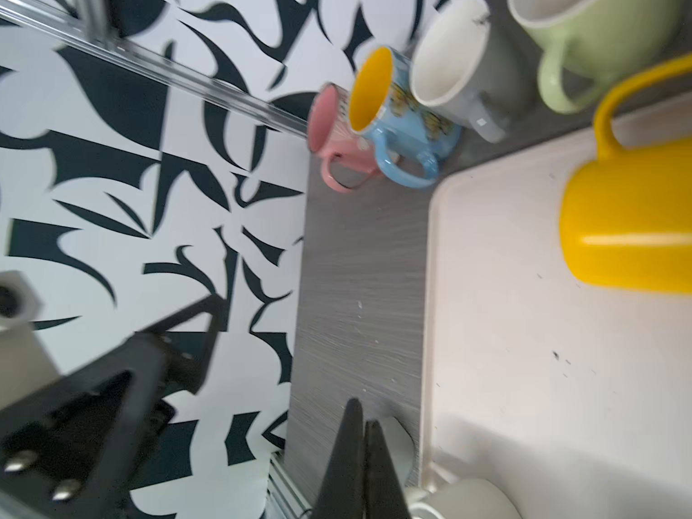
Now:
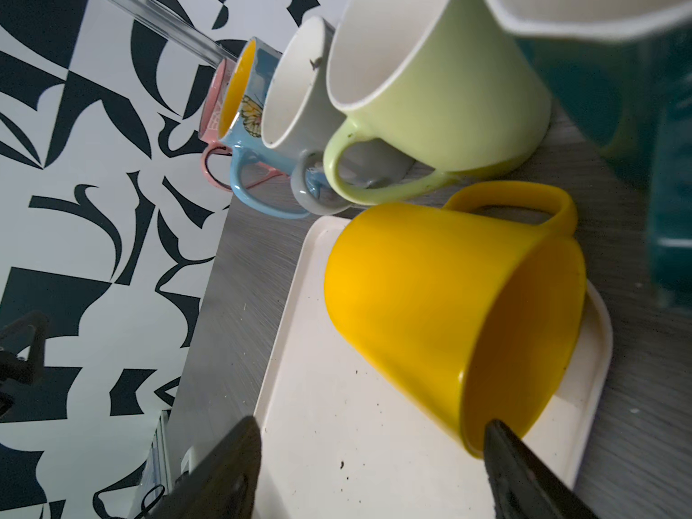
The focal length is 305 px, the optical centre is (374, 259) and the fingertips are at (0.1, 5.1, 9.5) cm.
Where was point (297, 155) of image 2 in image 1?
[469, 97]
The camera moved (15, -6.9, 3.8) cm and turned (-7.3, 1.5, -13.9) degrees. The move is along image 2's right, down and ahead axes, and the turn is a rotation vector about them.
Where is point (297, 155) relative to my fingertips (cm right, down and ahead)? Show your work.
Match in image 1: (469, 97)
Lens distortion: small
Without the rotation = (469, 97) rotated by (7.3, -1.5, 13.9) degrees = (510, 75)
Disparity in x = 510 - 297 = 213 px
Pixels from centre = 510 - 374 = 136 px
Depth = (focal length * move right - pixels from centre * move ahead) / disparity = (305 * 15 - 136 * 3.8) / 213 = (4575 - 516.8) / 213 = 4058.2 / 213 = 19.1 cm
Right of the camera: about -4.8 cm
Down from the camera: about -6.1 cm
Offset = (right, down, depth) - fingertips = (-4.8, -6.1, 19.1) - (0.1, 5.1, 9.5) = (-4.9, -11.2, 9.6) cm
Is that point where the fingertips would close? no
